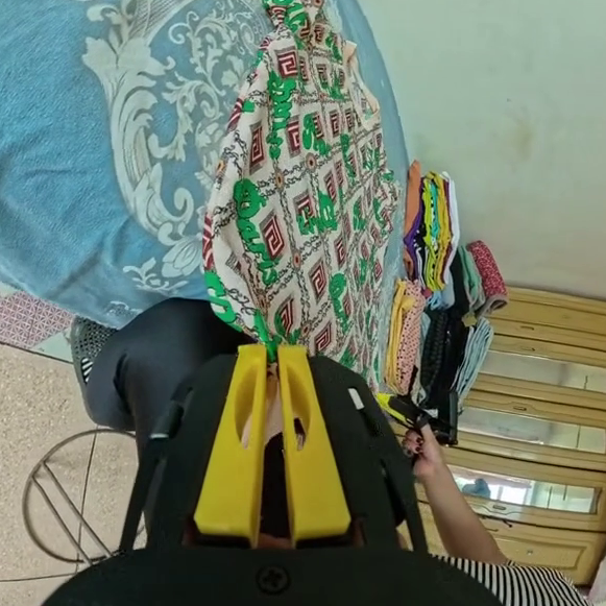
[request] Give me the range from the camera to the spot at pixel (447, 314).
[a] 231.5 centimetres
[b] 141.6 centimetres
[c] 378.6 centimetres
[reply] b
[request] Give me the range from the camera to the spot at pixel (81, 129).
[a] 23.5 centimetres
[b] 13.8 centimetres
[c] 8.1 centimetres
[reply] b
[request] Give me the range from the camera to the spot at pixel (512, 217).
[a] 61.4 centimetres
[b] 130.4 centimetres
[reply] b
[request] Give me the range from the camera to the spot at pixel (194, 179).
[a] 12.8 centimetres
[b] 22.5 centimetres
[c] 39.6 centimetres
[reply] b
